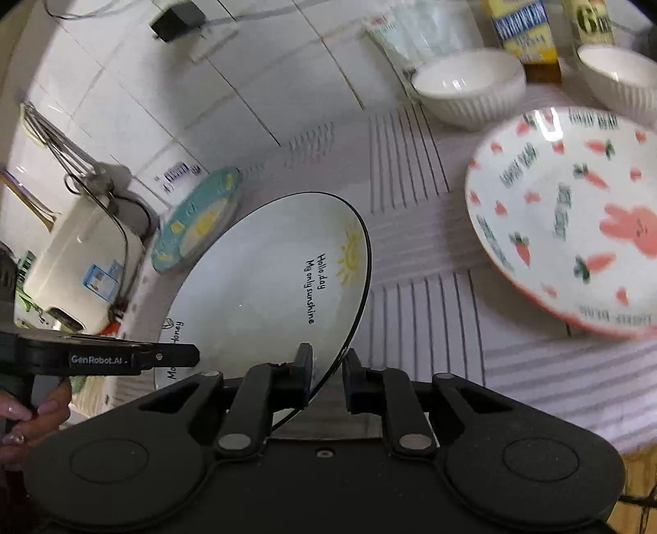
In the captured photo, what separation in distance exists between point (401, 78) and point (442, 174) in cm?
17.5

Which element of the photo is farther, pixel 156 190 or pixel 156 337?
pixel 156 190

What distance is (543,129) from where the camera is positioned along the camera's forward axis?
0.585 feet

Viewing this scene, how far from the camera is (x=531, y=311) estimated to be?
15.1cm

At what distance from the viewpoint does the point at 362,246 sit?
6.38 inches

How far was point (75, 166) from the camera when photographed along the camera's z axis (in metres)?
0.45

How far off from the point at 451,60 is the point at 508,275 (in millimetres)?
269

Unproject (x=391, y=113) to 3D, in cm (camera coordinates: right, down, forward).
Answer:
(8.4, -21.6, 34.0)

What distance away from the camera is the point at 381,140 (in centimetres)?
31.6

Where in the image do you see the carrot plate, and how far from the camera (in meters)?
(575, 217), 0.157 meters

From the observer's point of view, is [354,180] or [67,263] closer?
[354,180]

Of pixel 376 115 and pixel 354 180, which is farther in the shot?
pixel 376 115

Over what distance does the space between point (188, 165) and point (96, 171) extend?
8.98 inches

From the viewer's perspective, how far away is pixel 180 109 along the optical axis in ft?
1.28

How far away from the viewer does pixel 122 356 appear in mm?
162

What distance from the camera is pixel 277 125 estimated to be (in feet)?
1.38

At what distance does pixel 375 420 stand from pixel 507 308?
0.344 feet

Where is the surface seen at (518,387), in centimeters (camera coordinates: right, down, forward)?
(10.5, 5.7, 13.6)
